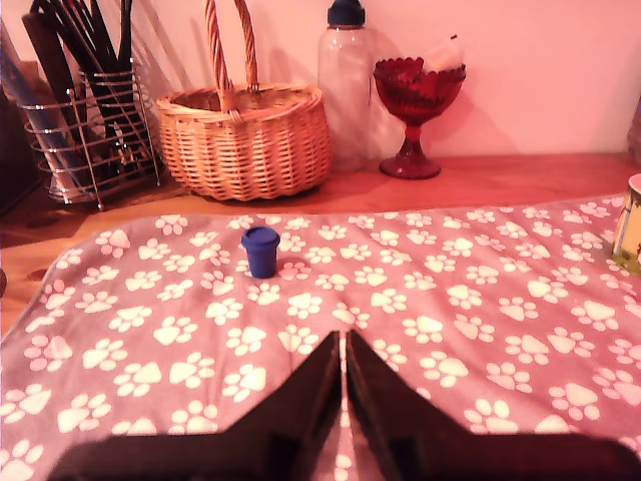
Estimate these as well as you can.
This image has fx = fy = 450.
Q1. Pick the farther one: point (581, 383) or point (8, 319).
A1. Point (8, 319).

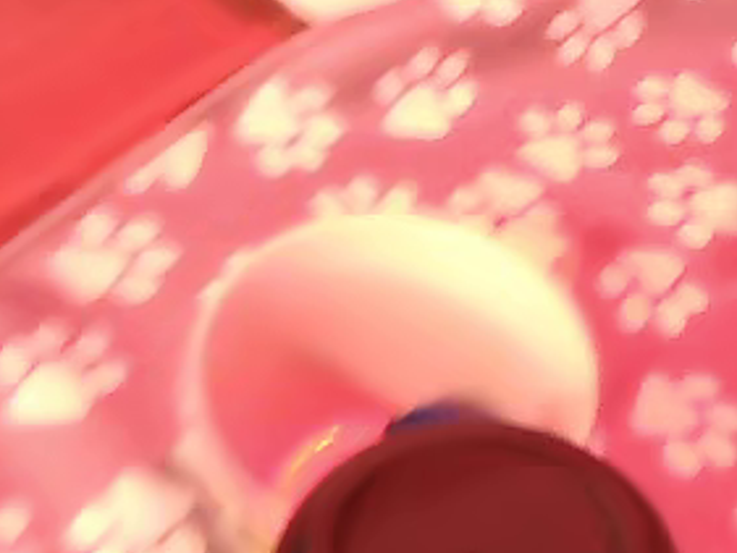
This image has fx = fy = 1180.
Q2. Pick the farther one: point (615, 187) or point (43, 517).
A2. Point (615, 187).

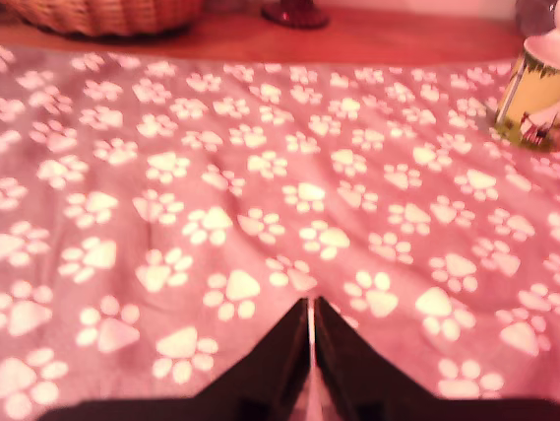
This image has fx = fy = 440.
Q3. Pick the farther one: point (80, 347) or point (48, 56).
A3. Point (48, 56).

